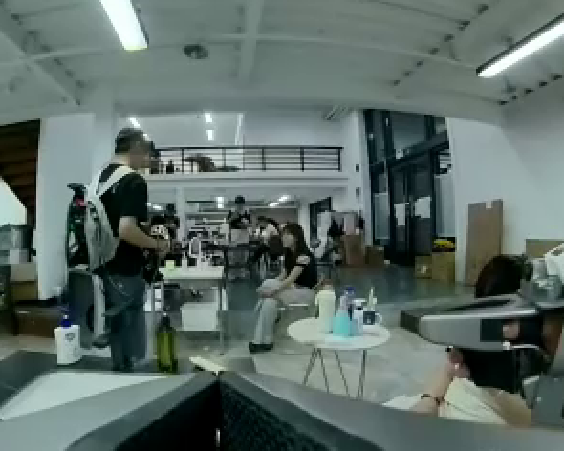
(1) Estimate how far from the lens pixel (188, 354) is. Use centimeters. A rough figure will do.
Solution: 251
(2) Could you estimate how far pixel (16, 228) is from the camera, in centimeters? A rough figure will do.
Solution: 313
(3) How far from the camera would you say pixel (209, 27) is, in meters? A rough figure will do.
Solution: 2.11
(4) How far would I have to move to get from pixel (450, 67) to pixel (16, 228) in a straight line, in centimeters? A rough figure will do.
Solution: 602
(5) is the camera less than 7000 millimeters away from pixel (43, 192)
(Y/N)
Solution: Y.
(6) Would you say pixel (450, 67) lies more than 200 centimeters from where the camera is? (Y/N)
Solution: Y.
